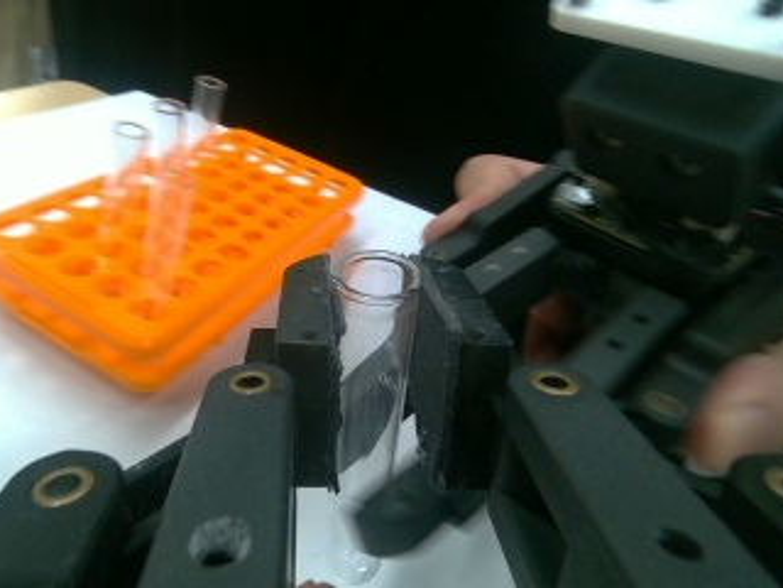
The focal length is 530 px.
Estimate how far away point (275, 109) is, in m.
1.223
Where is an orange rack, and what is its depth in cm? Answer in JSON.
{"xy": [57, 253], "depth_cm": 26.0}
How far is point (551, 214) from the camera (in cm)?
14.8
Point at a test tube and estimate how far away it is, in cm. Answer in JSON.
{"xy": [370, 420], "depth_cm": 9.6}
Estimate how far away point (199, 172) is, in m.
0.363
